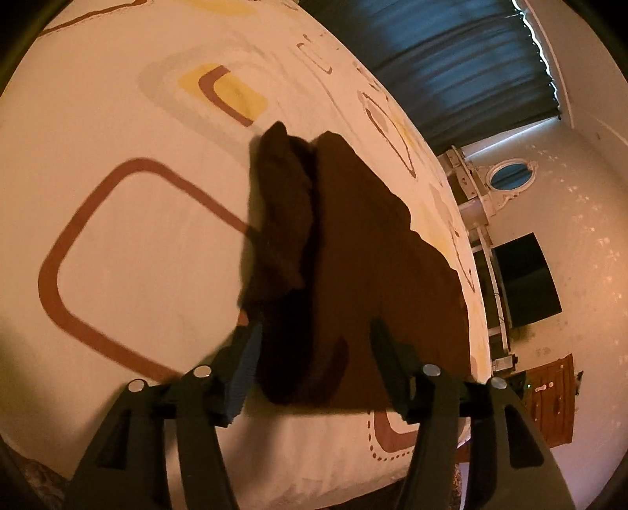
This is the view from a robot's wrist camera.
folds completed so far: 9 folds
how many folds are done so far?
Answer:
9 folds
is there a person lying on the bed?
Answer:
No, nobody is on the bed.
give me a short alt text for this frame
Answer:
Brown cloth on a patterned bed
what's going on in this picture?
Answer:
Two black gripper fingers are over a bed where a folded brown cloth lies on a cream sheet with rounded shapes, with dark curtains, a mirror and a dark screen in the room behind.
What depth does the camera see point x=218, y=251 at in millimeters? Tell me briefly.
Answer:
Point x=218, y=251 sits 118 mm from the camera.
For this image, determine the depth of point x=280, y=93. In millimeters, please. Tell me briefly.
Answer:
The camera's distance to point x=280, y=93 comes out to 224 mm.
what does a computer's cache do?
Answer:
It keeps recently or often used data close by so it can be read faster.
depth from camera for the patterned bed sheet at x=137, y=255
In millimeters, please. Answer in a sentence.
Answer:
The patterned bed sheet at x=137, y=255 appears at a camera distance of 85 mm.
